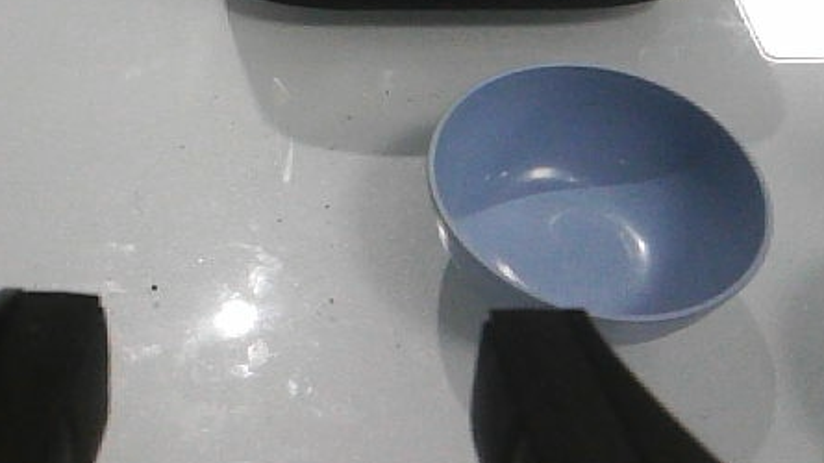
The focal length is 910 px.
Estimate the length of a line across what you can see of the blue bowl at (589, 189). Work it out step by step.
True span ≈ 13.3 cm
Opposite edges: (431, 151), (767, 234)
Span in the image = √((767 − 431)² + (234 − 151)²) = 346 px
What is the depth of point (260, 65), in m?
0.494
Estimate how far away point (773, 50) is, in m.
0.503
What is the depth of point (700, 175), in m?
0.395
